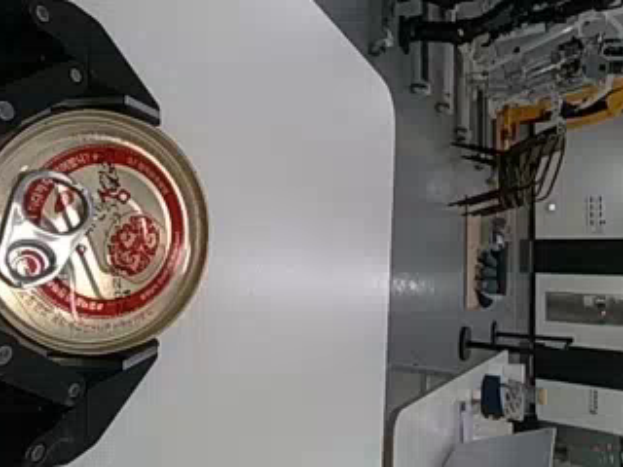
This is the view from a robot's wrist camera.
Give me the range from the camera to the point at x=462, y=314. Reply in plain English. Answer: It's about 402 cm away.
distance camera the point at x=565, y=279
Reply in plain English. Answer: Around 729 cm.
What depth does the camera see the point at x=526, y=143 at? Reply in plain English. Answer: It's roughly 345 cm from the lens.
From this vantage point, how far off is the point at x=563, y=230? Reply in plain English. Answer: It's roughly 731 cm from the lens.
